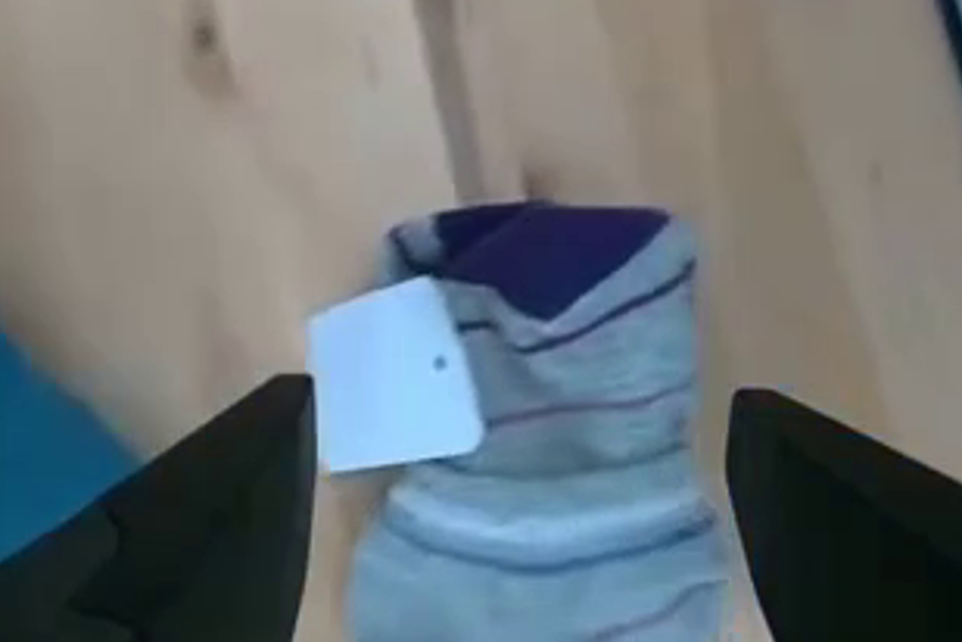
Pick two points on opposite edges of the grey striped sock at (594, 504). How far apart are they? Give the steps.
Physical span ≈ 6.7 cm
Edge pixels: (381, 504), (711, 504)
Apparent span = 711 - 381 = 330 px
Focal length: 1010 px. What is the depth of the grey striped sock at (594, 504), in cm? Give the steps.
Distance from the camera = focal length · physical span / apparent span = 1010 · 6.7 / 330 = 20.5 cm
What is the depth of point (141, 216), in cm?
23.5
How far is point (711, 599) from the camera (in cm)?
20.3
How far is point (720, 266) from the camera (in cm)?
24.5
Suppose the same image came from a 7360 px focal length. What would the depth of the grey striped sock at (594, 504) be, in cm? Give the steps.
Distance from the camera = focal length · physical span / apparent span = 7360 · 6.7 / 330 = 149.4 cm
